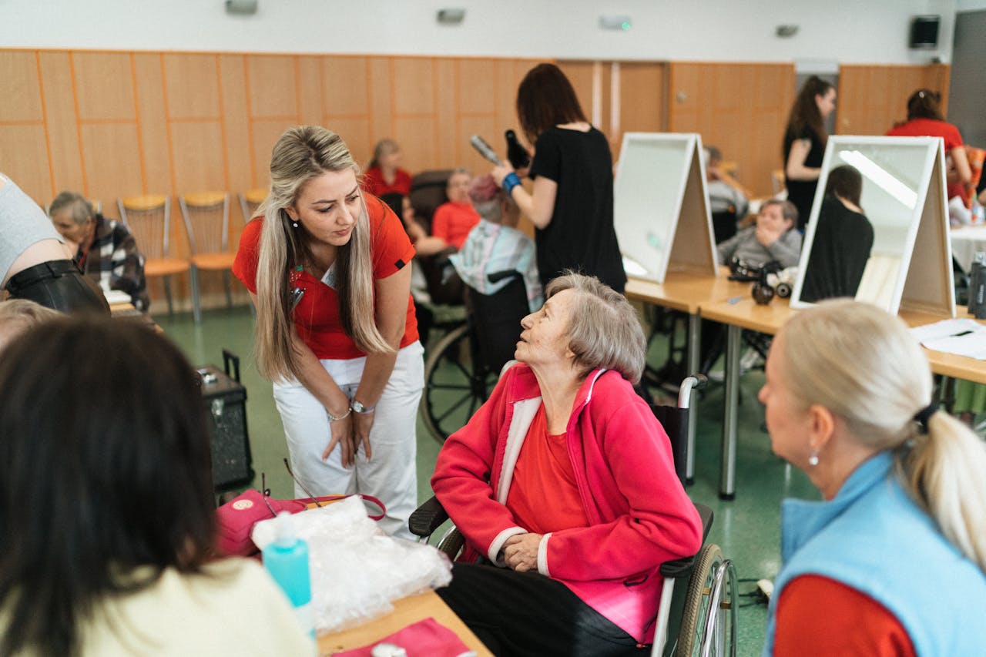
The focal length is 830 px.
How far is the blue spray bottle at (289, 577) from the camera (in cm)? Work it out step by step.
Edge pixels: (281, 514), (314, 640)
Real size ~ 17.0 cm
Size in the image = sqrt((314 - 281)**2 + (640 - 514)**2) = 130 px
Distance from the camera = focal length * real size / size in the image = 830 * 17.0 / 130 = 108.5 cm
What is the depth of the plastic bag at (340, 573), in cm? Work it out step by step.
Edge pixels: (314, 624), (449, 562)
Real size ~ 25.2 cm
Size in the image = sqrt((449 - 314)**2 + (624 - 562)**2) = 149 px
Distance from the camera = focal length * real size / size in the image = 830 * 25.2 / 149 = 140.4 cm
